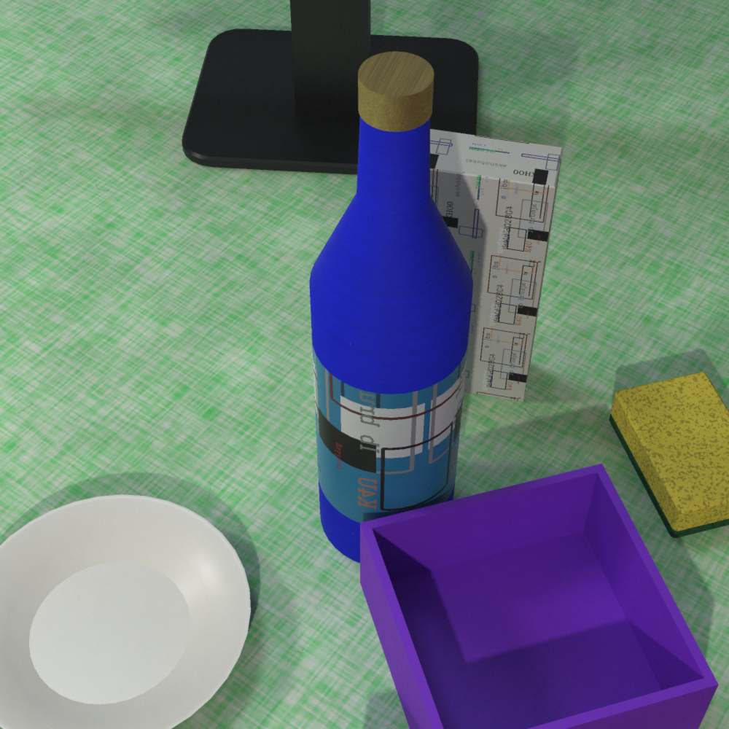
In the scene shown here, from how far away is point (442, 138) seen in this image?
66.4 centimetres

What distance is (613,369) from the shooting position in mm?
786

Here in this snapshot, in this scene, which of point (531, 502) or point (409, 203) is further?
point (531, 502)

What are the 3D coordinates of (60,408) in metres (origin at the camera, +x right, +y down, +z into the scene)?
(-0.188, 0.027, 0.764)

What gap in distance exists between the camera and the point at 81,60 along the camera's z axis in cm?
100.7

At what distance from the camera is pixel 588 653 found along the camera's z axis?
2.132ft

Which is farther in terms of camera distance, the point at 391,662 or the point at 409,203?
the point at 391,662

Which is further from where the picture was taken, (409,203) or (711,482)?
(711,482)

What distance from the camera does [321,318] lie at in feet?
1.85

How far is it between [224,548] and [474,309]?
0.20 metres

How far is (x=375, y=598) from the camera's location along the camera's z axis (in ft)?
2.10

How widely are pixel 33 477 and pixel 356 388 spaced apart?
9.83 inches

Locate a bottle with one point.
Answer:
[388, 319]

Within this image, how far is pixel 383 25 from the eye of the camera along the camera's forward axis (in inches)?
40.98

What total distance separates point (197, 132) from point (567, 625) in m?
0.47

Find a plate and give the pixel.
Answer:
(117, 615)

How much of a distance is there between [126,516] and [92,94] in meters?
0.42

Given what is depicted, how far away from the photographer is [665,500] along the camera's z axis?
27.45 inches

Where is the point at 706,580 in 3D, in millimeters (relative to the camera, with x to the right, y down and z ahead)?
(189, 119, 683)
